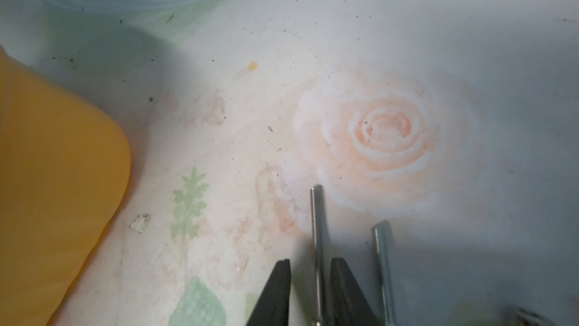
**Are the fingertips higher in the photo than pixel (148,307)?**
Yes.

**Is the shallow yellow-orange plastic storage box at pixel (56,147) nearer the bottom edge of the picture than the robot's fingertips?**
No.

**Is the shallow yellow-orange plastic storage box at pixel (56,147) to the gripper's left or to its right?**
I'm going with left.

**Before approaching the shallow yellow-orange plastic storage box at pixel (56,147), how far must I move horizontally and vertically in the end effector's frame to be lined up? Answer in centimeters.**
Shift 10.5 centimeters left and 4.4 centimeters up.

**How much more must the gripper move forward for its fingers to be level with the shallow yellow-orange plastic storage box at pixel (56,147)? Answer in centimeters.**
That'd be 1.9 centimeters.

